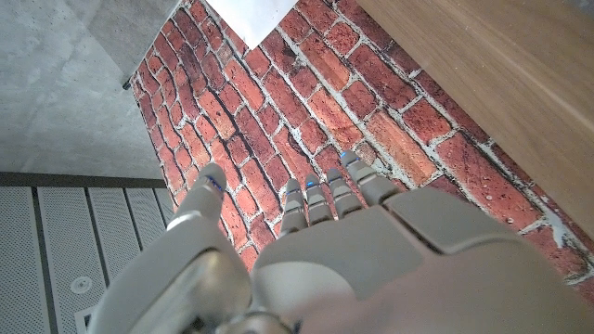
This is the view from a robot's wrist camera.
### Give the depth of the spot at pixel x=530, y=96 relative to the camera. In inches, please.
10.5

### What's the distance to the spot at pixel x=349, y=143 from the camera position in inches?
19.7

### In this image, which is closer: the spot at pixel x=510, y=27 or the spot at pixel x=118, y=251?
spot at pixel x=510, y=27

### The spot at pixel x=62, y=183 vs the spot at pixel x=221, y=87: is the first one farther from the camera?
yes

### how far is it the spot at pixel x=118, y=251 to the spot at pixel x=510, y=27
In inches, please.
65.3

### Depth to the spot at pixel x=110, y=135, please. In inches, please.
45.0

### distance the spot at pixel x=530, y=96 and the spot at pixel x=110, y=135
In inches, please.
62.3

